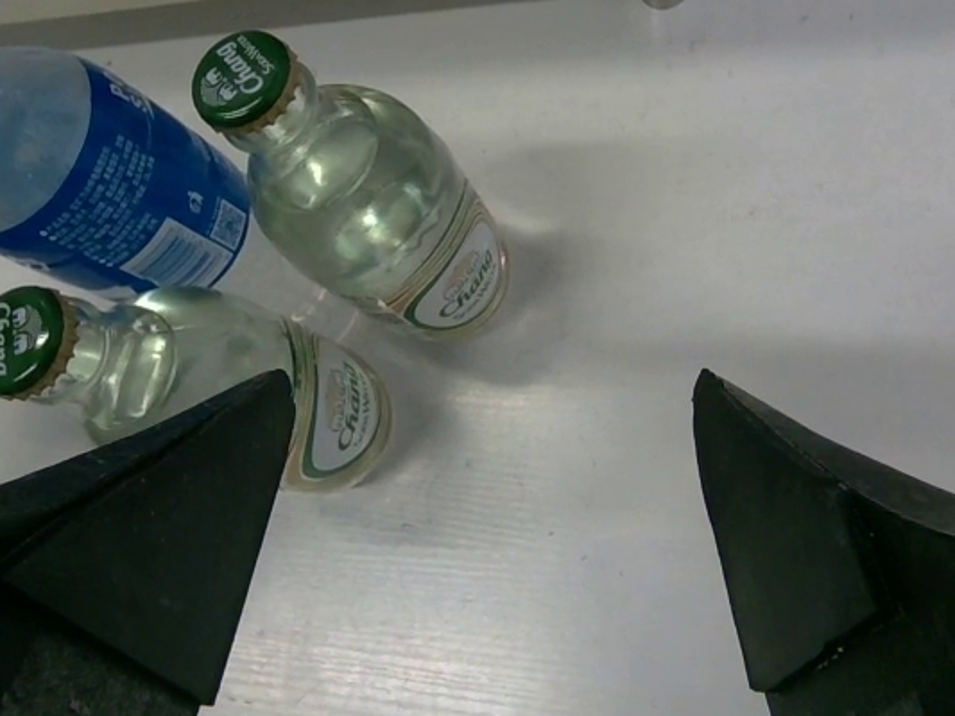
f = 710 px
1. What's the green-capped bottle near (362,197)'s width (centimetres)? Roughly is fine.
roughly 6 centimetres
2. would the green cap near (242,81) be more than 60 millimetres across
no
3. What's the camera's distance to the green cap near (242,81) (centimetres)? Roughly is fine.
Depth: 17 centimetres.
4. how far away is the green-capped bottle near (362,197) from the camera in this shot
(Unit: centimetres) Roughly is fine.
20 centimetres from the camera.
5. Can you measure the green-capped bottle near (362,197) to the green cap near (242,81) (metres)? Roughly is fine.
That's roughly 0.05 metres.
